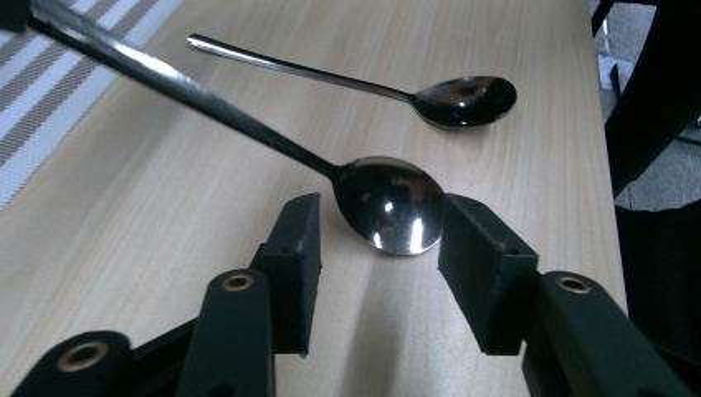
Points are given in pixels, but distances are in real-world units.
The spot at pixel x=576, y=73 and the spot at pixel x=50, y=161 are 11.4 in apart.
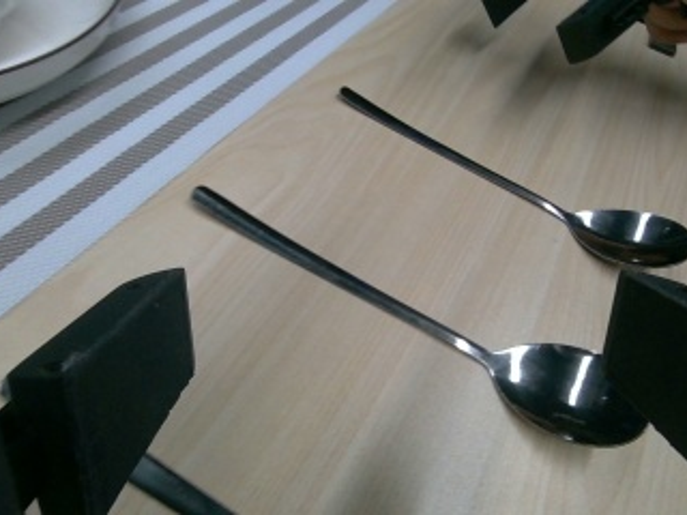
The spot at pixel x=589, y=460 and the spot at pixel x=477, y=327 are 2.3 in apart.
